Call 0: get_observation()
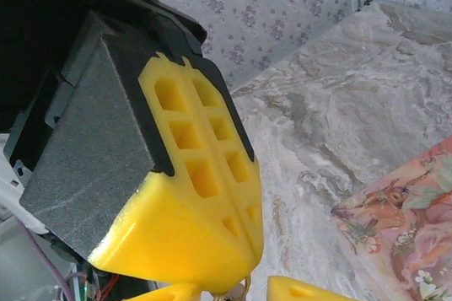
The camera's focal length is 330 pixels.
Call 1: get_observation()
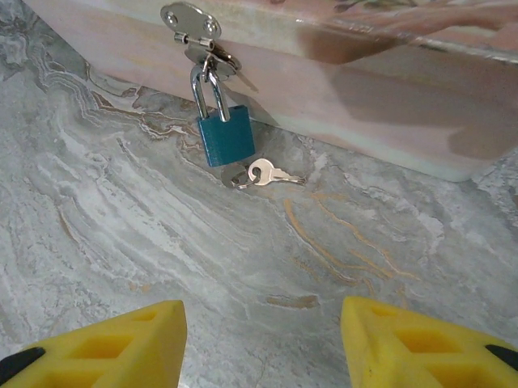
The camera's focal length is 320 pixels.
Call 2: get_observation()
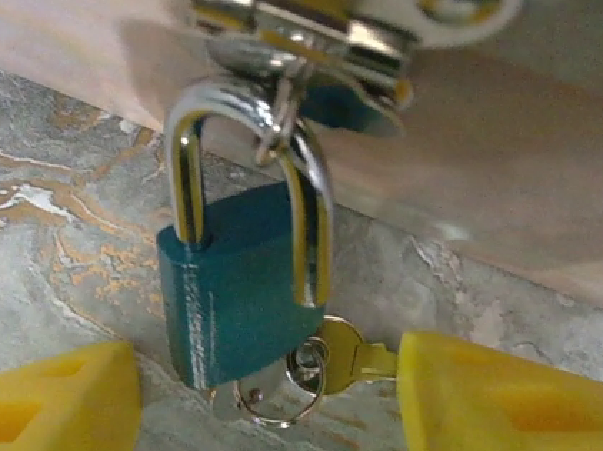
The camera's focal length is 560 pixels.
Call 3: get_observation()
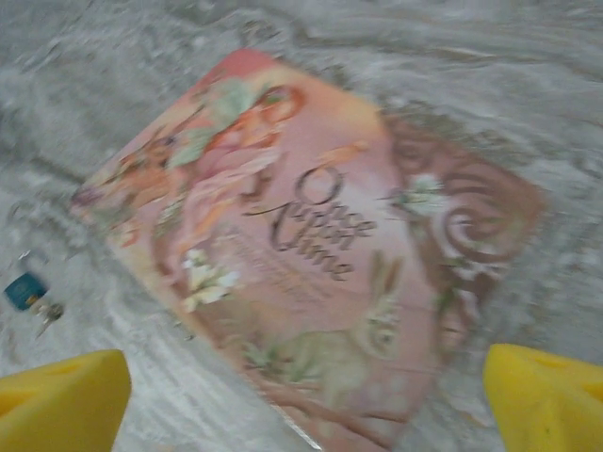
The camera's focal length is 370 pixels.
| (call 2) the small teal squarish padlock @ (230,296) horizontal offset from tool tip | 5 mm left |
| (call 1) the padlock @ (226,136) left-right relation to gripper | Left |
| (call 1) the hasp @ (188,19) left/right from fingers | 25 mm left |
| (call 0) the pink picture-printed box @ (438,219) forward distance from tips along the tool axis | 188 mm |
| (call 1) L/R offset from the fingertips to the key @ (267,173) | 3 mm right |
